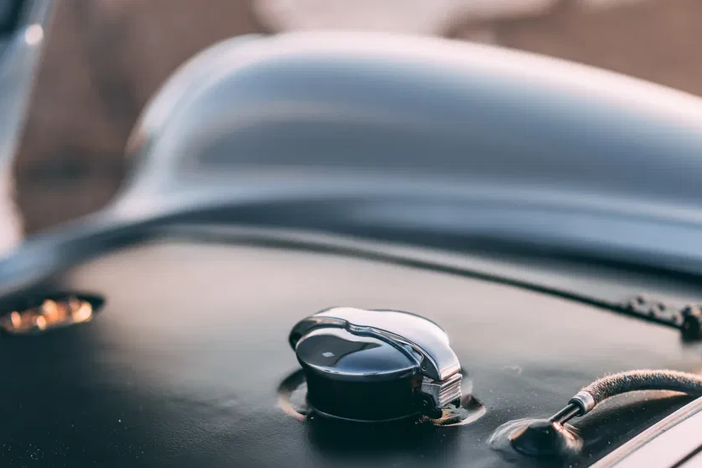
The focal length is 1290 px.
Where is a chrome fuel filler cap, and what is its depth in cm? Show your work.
Pixel: (375, 363)
Edges: (292, 348), (461, 379)
Apparent size = sqrt((461 - 292)^2 + (379 - 348)^2) = 172 px
Actual size: about 9.5 cm
Distance = focal length * actual size / apparent size = 1290 * 9.5 / 172 = 71.2 cm
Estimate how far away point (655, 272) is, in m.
0.923
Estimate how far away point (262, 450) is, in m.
0.708
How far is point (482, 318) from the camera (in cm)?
86.2
